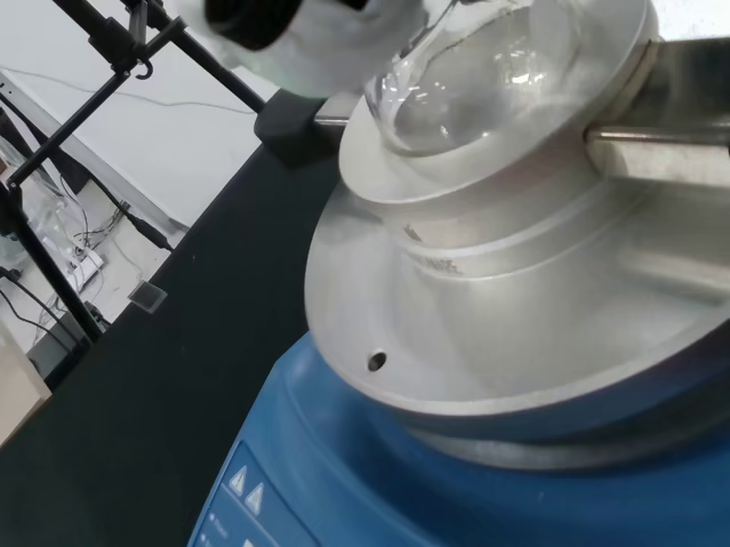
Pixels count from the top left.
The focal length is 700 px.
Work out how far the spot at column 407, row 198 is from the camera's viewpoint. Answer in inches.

Its depth is about 5.7 inches.

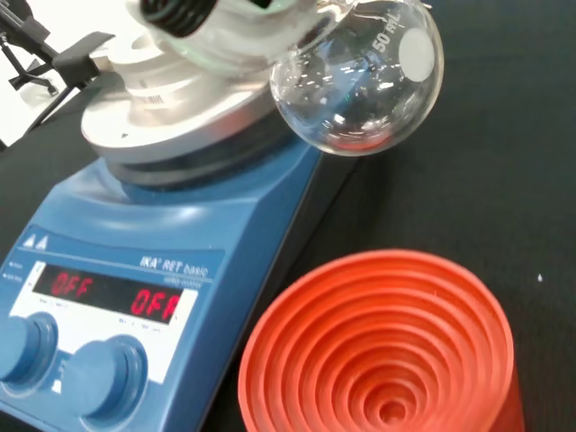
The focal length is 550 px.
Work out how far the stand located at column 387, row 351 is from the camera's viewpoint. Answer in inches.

Its depth is about 8.6 inches.

